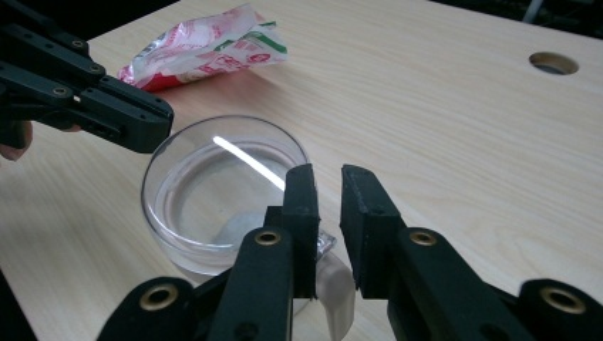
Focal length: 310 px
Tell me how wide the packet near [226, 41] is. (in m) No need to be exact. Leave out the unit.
0.06

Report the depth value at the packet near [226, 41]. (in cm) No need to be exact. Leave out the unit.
27

